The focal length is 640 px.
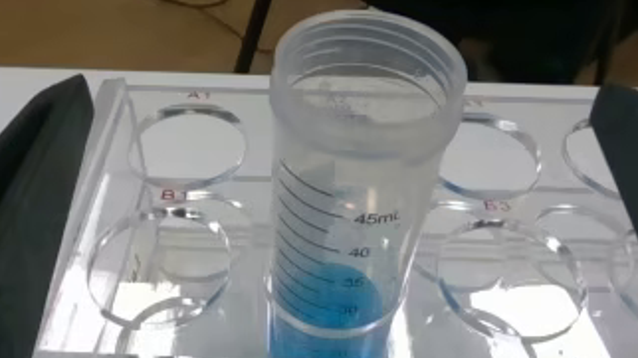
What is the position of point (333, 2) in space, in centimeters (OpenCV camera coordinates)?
(3.9, -47.3, 168.3)

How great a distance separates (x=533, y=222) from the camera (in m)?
0.17

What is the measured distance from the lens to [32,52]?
1.47 meters

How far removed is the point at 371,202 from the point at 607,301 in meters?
0.11

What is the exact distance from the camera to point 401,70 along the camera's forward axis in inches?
4.08

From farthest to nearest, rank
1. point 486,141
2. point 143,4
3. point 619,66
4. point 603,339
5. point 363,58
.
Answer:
1. point 143,4
2. point 619,66
3. point 486,141
4. point 603,339
5. point 363,58

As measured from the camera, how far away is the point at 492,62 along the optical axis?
112.4 centimetres

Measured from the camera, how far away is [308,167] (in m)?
0.10

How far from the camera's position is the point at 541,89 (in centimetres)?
28.1

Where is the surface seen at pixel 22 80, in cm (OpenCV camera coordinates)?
(-13.4, -4.5, 28.0)

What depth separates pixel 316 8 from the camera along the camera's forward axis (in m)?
1.65

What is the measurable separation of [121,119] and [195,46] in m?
1.40

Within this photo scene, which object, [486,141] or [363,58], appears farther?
[486,141]

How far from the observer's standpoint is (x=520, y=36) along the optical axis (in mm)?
871

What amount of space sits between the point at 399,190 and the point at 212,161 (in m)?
0.16

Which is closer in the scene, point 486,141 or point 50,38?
point 486,141

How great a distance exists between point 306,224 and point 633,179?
6.0cm
